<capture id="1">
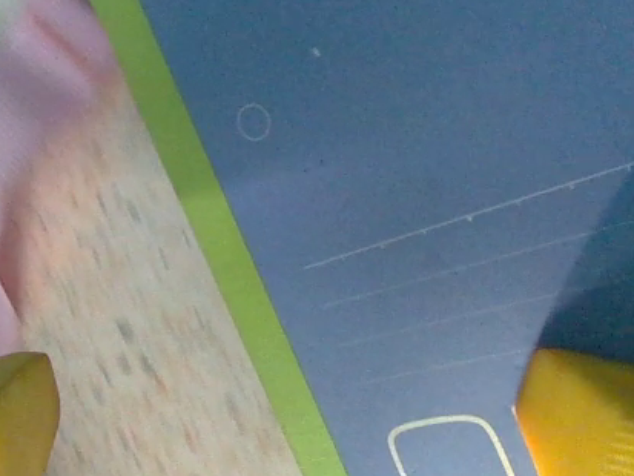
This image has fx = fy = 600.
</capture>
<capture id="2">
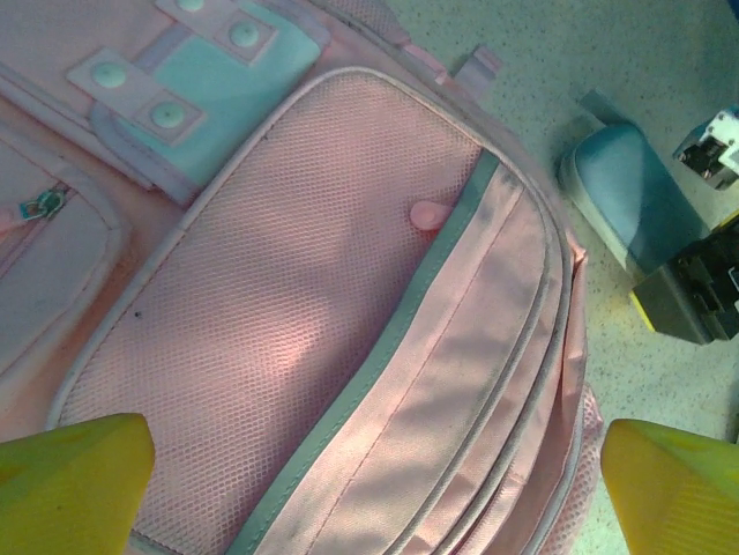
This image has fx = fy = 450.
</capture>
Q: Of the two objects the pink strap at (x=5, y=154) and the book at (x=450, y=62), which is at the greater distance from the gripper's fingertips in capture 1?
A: pink strap
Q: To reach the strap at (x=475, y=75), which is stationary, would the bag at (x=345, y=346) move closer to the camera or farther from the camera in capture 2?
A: farther
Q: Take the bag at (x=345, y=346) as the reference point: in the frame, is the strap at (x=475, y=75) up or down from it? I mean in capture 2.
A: up
